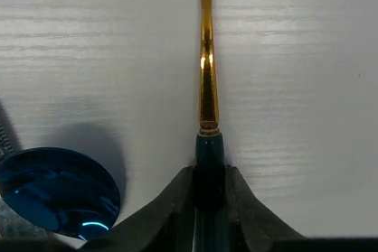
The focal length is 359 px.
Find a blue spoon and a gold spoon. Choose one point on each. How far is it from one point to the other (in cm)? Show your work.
Blue spoon: pixel (59, 192), depth ≈ 12.9 cm
Gold spoon: pixel (207, 43), depth ≈ 13.2 cm
Difference in the image plane ≈ 7.6 cm
Depth difference = 13.2 - 12.9 = 0.3 cm
Total distance = sqrt(difference in the image plane^2 + depth difference^2) = sqrt(7.6^2 + 0.3^2) = 7.6 cm
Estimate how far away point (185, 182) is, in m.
0.120
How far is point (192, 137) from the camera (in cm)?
14.9
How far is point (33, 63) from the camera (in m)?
0.131
